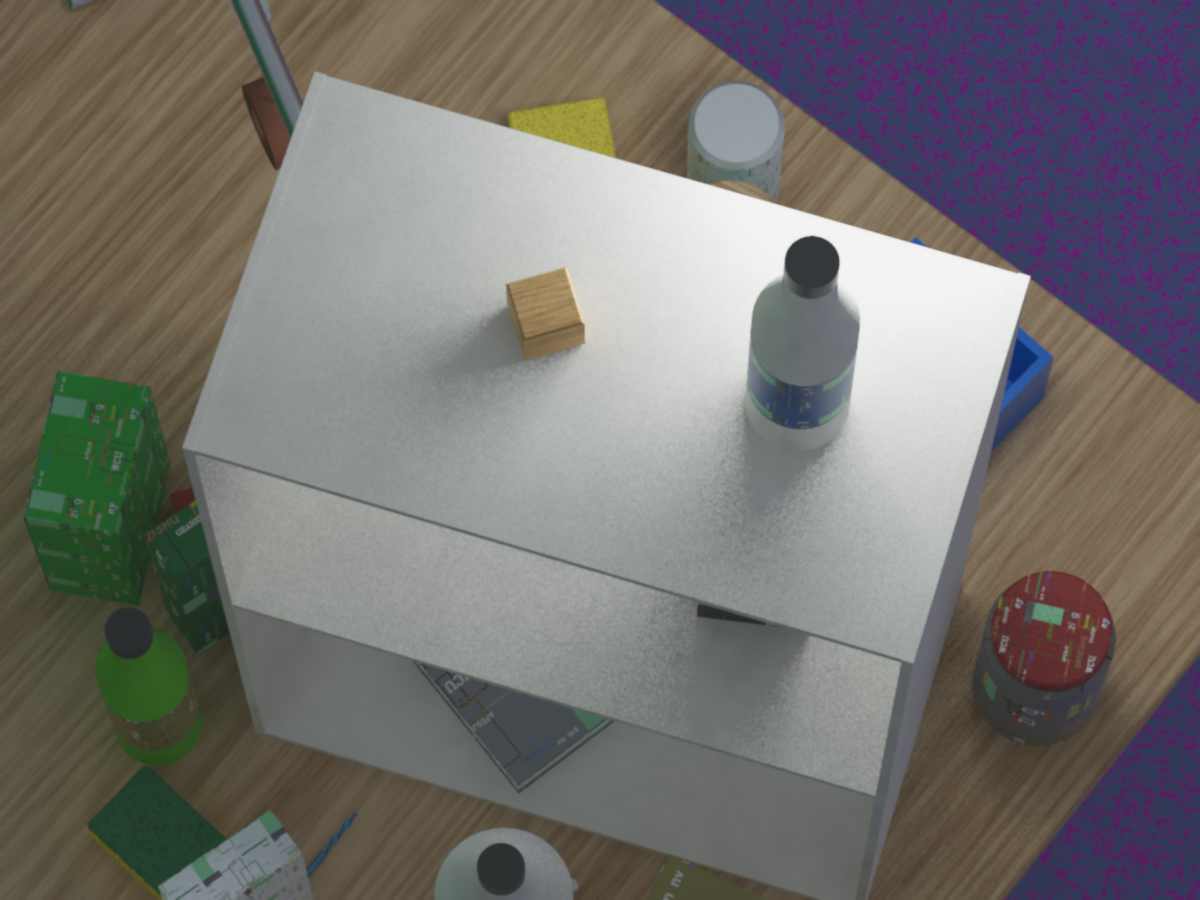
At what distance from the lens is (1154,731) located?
4286 millimetres

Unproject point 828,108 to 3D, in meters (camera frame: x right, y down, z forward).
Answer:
(0.199, -0.297, 4.461)

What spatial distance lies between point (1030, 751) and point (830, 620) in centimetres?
65.4

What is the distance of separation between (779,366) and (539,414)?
0.628 ft

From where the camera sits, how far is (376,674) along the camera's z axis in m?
3.531

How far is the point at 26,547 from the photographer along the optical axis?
3.567m

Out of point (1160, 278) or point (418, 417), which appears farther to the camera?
point (1160, 278)

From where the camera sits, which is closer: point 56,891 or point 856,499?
point 856,499

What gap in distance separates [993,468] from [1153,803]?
762mm

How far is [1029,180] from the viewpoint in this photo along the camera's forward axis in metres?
4.440

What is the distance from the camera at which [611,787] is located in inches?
138.00

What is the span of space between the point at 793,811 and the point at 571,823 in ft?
0.498

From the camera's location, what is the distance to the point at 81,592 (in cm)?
354.7

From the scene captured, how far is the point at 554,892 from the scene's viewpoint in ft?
10.596

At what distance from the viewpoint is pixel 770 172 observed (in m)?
3.560

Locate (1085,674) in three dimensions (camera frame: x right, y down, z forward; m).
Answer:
(0.320, 0.148, 3.386)

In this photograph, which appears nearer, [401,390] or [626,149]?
[401,390]

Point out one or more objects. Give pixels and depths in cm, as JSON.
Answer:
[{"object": "bottle", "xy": [803, 350], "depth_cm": 278.2}]
